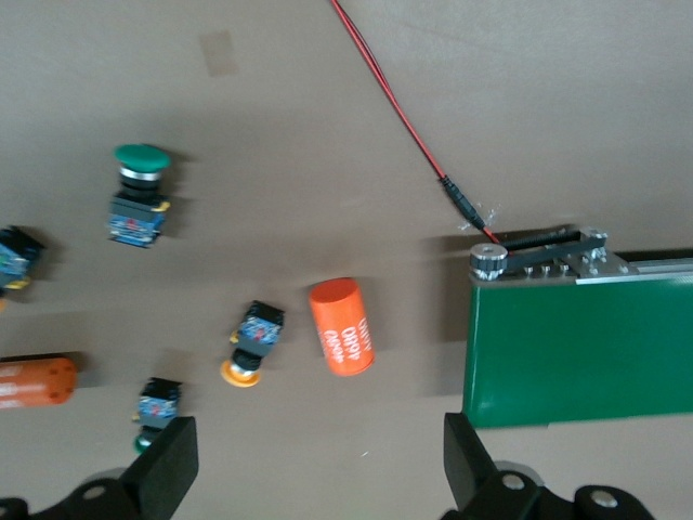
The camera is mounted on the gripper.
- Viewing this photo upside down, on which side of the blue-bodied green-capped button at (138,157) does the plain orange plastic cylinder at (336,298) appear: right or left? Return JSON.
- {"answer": "left"}
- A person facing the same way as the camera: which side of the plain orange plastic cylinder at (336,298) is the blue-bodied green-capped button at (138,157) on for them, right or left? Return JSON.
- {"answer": "left"}
